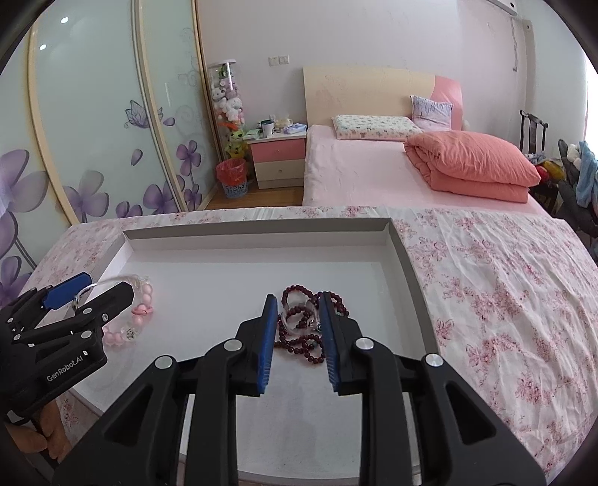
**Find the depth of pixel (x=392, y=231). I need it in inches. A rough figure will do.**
8 in

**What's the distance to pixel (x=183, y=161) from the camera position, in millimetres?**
1478 mm

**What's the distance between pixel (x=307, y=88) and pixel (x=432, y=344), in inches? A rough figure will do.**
79 in

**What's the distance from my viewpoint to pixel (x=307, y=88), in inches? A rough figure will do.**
63 in

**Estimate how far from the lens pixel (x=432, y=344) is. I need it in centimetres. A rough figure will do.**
11 cm

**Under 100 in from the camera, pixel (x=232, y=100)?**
yes

